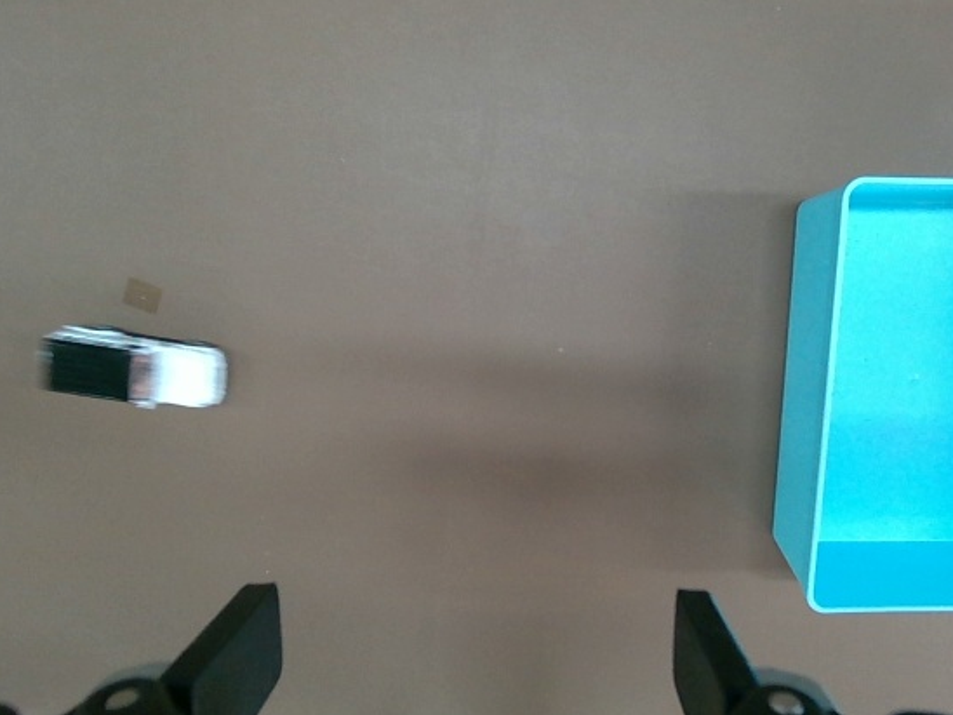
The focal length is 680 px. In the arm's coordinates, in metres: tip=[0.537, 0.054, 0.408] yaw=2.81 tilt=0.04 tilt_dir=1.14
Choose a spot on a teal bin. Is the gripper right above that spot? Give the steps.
Teal bin: pixel (806, 376)
Going straight down, the gripper lands at: (512, 357)
Offset right in the image ≈ 0.230 m
Offset up in the image ≈ -0.010 m
Image right, in the arm's axes = (cos(yaw), sin(yaw)) = (cos(2.81), sin(2.81)) = (-0.946, 0.326)
Image up, in the arm's axes = (-sin(yaw), cos(yaw)) = (-0.326, -0.946)
Move = offset right × image right + offset up × image up = 0.230 × (-0.946, 0.326) + (-0.010) × (-0.326, -0.946) = (-0.214, 0.084) m
New position = tip + move = (0.537, 0.054) + (-0.214, 0.084) = (0.323, 0.138) m
Distance to move = √((-0.214)² + 0.084²) = 0.230 m
Lined up (within 0.02 m)? 0.230 ≥ 0.02, so no
